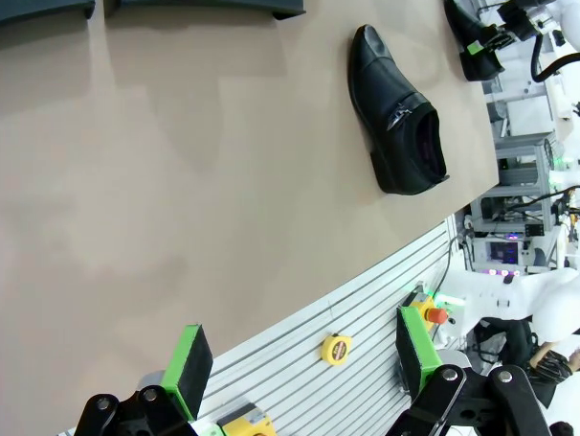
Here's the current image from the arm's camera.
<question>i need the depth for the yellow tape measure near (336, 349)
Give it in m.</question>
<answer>roughly 0.633 metres</answer>
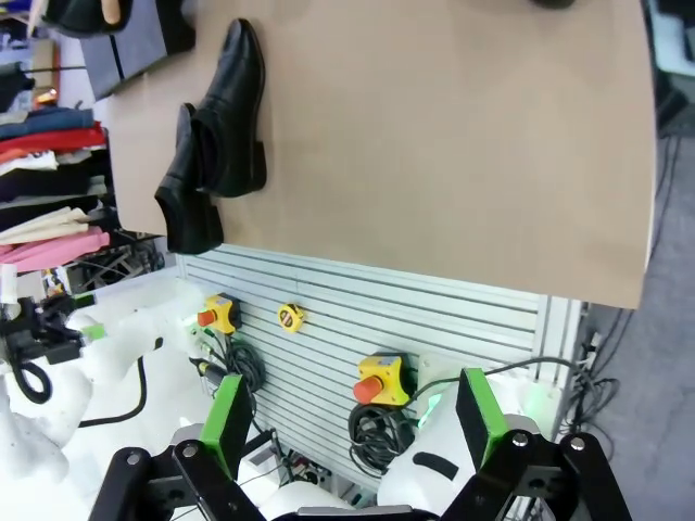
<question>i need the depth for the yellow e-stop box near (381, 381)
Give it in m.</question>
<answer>roughly 0.644 metres</answer>
